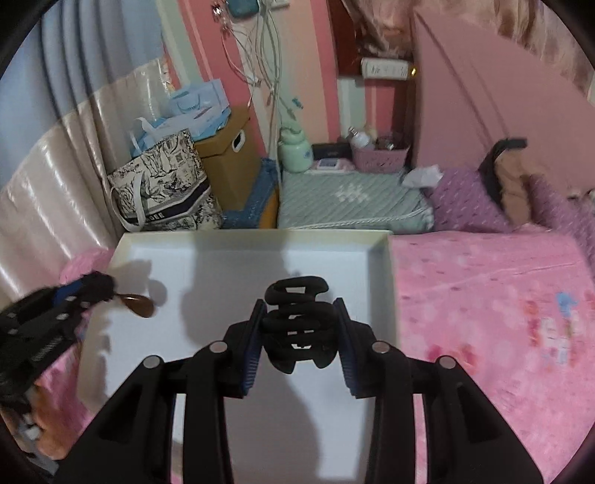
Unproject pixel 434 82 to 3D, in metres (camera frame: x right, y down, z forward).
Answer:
(0.381, -0.451, 0.434)

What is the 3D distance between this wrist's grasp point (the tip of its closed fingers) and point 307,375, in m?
0.08

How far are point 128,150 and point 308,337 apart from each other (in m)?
0.70

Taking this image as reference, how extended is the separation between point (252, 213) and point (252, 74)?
47.0 cm

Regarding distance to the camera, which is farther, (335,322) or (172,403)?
(335,322)

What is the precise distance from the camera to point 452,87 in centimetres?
42.9

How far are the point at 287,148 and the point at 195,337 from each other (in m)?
0.67

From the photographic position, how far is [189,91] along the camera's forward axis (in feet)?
1.84

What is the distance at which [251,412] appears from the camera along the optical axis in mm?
150

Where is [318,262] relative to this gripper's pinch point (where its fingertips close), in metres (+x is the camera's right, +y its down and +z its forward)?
(0.019, -0.019, 0.089)

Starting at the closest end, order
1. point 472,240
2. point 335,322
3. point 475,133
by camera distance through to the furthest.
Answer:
1. point 335,322
2. point 472,240
3. point 475,133

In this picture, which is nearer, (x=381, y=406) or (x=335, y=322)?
(x=381, y=406)

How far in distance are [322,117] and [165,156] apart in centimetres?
53.7

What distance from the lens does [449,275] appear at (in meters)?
0.18

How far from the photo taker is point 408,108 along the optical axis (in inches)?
23.92

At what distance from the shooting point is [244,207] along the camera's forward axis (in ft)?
2.41

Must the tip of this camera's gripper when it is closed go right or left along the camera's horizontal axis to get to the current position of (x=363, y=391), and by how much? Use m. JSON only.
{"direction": "right", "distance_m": 0.020}

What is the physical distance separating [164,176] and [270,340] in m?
0.48

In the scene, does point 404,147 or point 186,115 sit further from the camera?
point 404,147

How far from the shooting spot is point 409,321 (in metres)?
0.17

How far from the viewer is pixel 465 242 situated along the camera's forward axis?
203 mm

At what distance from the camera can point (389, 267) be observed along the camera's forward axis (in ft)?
0.58

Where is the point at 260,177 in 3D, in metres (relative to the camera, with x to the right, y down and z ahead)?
(-0.143, -0.253, 0.830)

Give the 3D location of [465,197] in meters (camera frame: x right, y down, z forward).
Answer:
(0.496, -0.137, 0.536)

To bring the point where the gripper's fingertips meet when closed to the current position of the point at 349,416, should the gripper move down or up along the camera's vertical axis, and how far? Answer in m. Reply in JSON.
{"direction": "down", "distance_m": 0.097}

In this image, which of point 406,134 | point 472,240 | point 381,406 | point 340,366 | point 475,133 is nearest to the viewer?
point 381,406

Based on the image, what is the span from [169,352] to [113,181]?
458 mm
